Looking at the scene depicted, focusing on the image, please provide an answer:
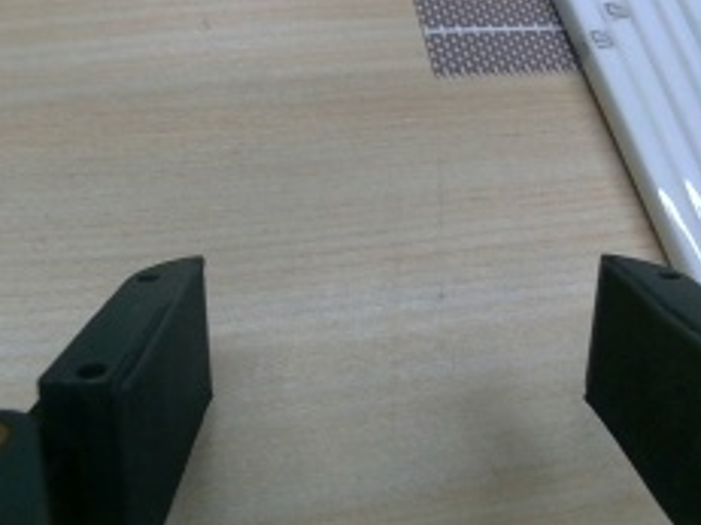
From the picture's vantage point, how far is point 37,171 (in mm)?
121

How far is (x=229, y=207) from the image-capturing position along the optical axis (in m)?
0.124

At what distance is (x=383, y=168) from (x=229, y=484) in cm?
6.7

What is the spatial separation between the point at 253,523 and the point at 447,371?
4.2cm

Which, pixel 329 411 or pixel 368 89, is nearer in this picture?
pixel 329 411

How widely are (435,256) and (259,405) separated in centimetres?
4.4

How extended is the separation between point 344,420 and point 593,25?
4.19 inches

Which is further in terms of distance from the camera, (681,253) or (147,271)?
(681,253)

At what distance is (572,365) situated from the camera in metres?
0.122

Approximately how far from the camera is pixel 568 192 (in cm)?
13.8

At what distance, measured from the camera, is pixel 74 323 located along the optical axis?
0.364 ft

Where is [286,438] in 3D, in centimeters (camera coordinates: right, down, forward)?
(-1.1, 2.9, 10.9)

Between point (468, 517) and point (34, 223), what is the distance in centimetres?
9.1

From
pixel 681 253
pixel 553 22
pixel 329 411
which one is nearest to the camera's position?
pixel 329 411

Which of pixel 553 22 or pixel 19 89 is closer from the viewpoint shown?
pixel 19 89

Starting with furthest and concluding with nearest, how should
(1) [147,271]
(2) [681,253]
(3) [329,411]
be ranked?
(2) [681,253]
(3) [329,411]
(1) [147,271]

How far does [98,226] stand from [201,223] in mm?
18

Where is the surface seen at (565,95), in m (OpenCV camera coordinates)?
(0.049, -0.038, 0.149)

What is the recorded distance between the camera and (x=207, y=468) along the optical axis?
0.344 ft

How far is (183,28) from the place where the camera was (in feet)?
0.459

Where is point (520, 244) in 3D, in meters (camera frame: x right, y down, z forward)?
(0.034, -0.004, 0.131)

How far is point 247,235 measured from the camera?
12.3 cm

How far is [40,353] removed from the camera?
0.354 ft
